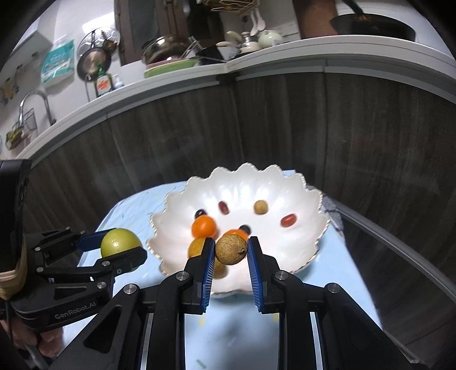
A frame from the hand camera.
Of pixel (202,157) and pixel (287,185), pixel (202,157) is lower.
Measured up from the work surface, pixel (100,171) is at eleven centimetres.
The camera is twenty-four centimetres above the work surface.
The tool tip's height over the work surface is thirteen centimetres.
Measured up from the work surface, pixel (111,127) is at twenty-three centimetres.
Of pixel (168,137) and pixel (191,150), pixel (191,150) is lower.
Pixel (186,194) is five centimetres above the work surface.
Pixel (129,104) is twenty-eight centimetres above the work surface.
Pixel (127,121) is twenty-two centimetres above the work surface.
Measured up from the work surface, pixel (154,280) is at zero centimetres.
